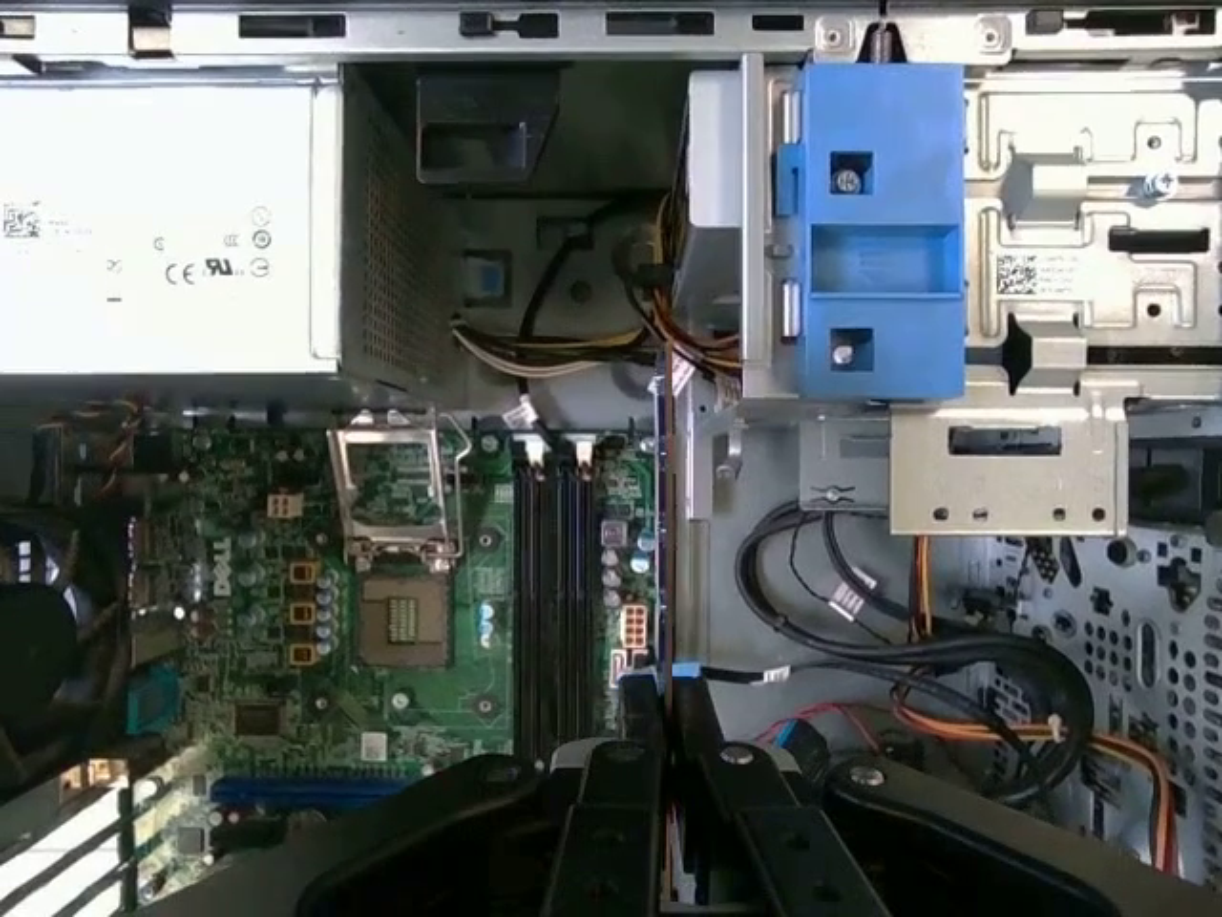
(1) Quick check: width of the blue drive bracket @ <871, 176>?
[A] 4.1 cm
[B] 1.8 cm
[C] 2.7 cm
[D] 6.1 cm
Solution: A
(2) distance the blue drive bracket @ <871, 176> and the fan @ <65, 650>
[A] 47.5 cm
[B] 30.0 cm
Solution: B
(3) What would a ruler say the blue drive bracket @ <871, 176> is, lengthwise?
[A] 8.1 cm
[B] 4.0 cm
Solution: A
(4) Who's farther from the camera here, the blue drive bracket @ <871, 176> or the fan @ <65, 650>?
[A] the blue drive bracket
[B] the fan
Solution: B
